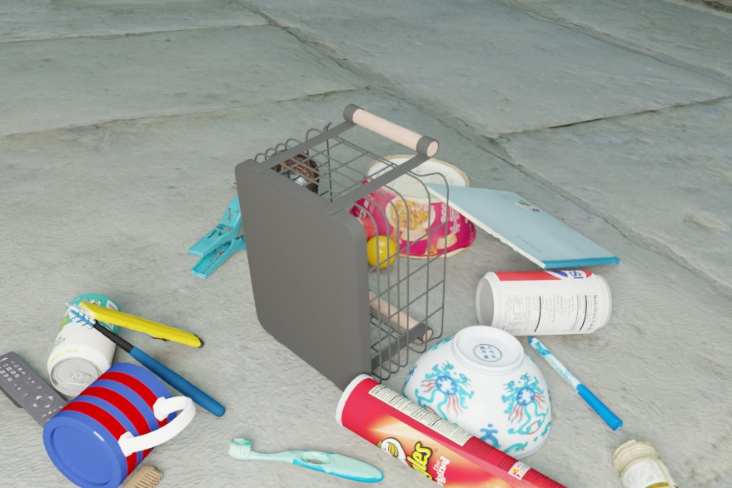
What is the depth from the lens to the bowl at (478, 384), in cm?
71.4
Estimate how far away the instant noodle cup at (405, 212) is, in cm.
102.4
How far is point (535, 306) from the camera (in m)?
0.802
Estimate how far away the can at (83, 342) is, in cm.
72.7
